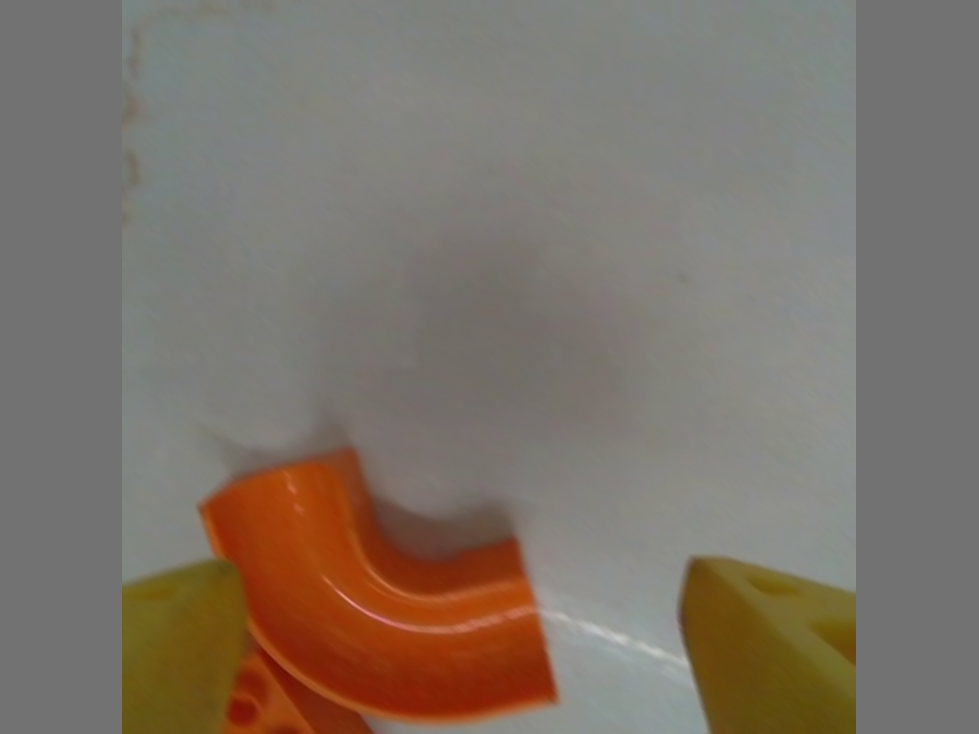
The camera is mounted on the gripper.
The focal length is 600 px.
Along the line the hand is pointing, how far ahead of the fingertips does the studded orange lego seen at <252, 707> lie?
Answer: 1.6 cm
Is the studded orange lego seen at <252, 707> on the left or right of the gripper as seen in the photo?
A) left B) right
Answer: A
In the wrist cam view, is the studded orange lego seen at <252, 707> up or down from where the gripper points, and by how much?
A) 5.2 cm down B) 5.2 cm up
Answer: A
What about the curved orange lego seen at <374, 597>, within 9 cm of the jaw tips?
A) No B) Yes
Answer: B
